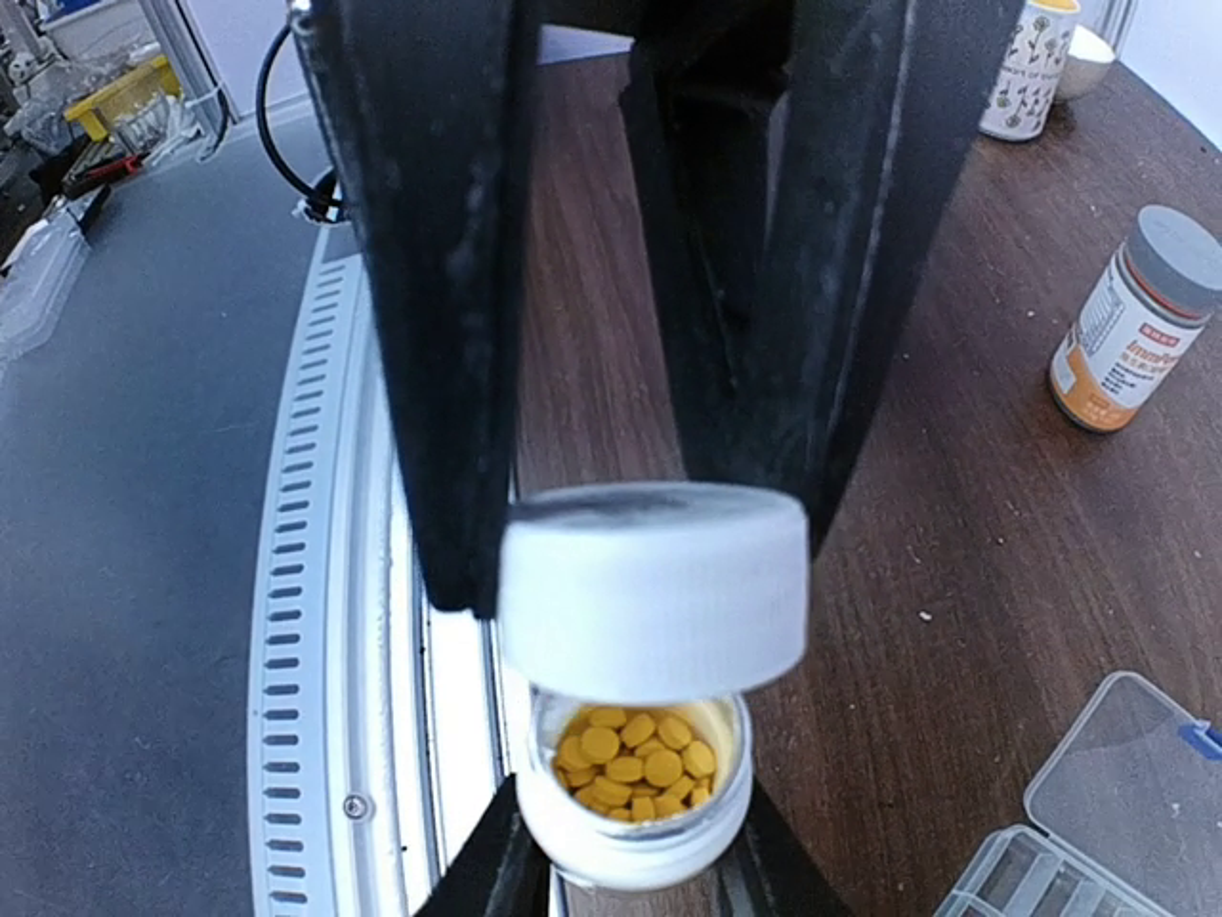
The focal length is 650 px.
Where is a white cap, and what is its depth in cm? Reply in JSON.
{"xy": [652, 593], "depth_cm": 4.1}
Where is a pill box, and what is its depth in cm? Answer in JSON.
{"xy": [1121, 803], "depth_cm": 18.0}
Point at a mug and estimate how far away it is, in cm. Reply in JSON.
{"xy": [1020, 100], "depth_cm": 36.3}
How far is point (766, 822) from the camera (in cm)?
7.4
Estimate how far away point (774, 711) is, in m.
0.222
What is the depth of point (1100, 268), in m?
0.325
